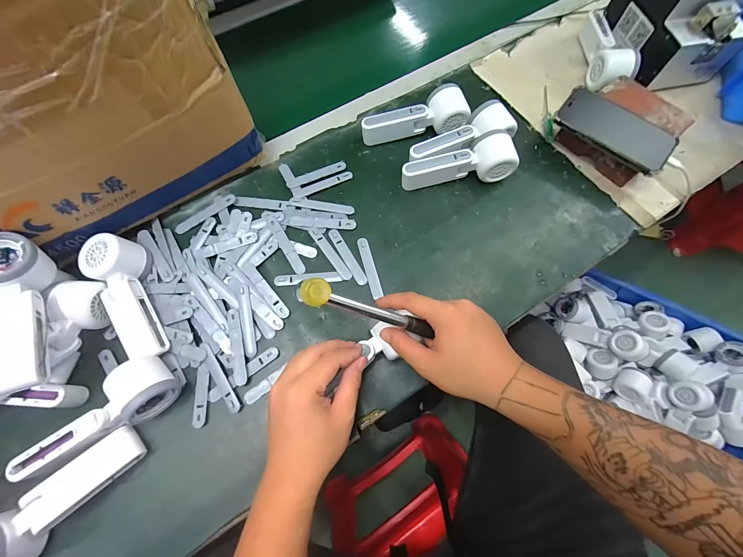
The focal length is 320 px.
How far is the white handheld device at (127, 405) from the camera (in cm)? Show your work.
Edges: (5, 468), (179, 378)
Physical size ≈ 21.5 cm
Size in pixels = √((179 − 5)² + (468 − 378)²) = 196 px
Depth = focal length × physical size ÷ size in pixels = 320 × 21.5 ÷ 196 = 35.1 cm
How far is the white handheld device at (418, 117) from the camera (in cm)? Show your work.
Edges: (363, 141), (466, 99)
Physical size ≈ 17.5 cm
Size in pixels = √((466 − 363)² + (141 − 99)²) = 111 px
Depth = focal length × physical size ÷ size in pixels = 320 × 17.5 ÷ 111 = 50.5 cm
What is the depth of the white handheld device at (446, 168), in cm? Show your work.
Edges: (403, 189), (515, 148)
Physical size ≈ 17.6 cm
Size in pixels = √((515 − 403)² + (189 − 148)²) = 119 px
Depth = focal length × physical size ÷ size in pixels = 320 × 17.6 ÷ 119 = 47.3 cm
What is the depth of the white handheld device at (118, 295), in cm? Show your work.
Edges: (97, 233), (164, 353)
Physical size ≈ 17.0 cm
Size in pixels = √((164 − 97)² + (353 − 233)²) = 137 px
Depth = focal length × physical size ÷ size in pixels = 320 × 17.0 ÷ 137 = 39.7 cm
